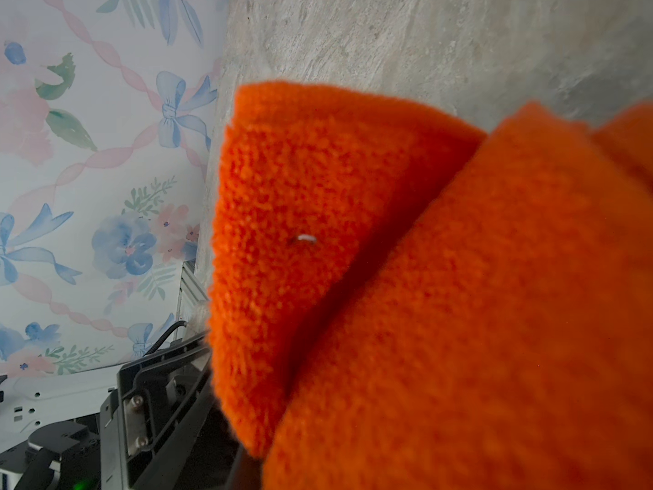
Camera-to-point at <207, 207> range?
Answer:
roughly 69.5 cm
distance from camera to the point at <45, 280>?
Answer:
roughly 56.9 cm
From this vantage point, how far off is the point at <247, 391>?
Answer:
roughly 6.2 cm
Guess how far the point at <116, 97> is from the lens.
Answer:
roughly 56.5 cm
